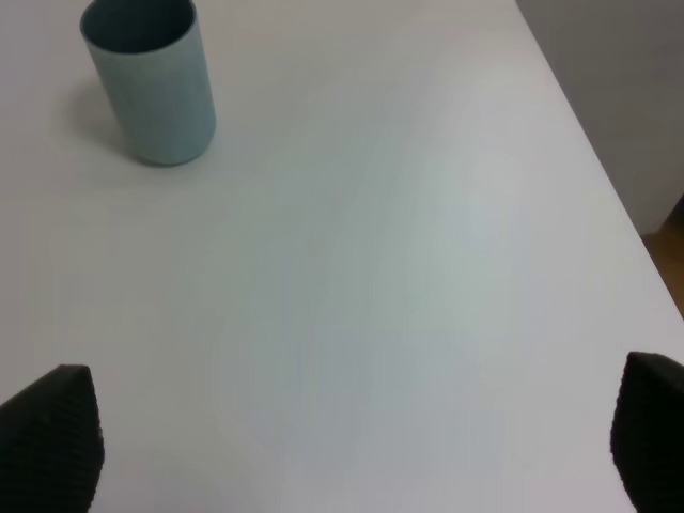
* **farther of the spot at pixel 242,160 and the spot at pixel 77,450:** The spot at pixel 242,160.
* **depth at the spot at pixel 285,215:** 0.452 m.
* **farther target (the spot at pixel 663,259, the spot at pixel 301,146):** The spot at pixel 663,259.
